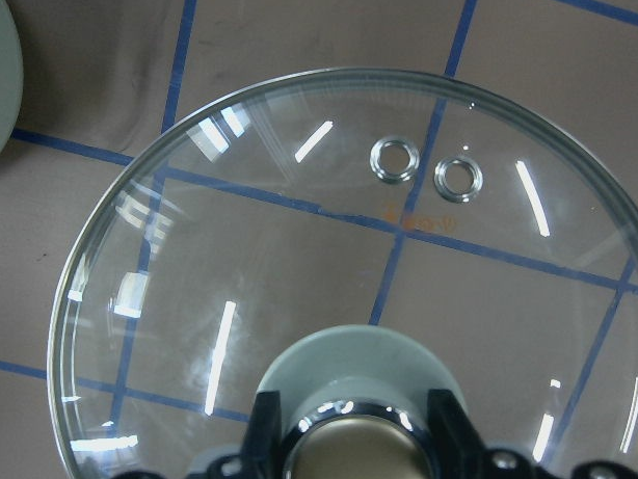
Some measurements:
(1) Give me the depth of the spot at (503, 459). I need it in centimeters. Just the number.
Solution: 11.0
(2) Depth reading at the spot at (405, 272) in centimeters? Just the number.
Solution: 46.2
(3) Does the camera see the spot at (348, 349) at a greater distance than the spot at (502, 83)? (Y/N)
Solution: N
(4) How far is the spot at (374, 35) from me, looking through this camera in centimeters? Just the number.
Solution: 42.4
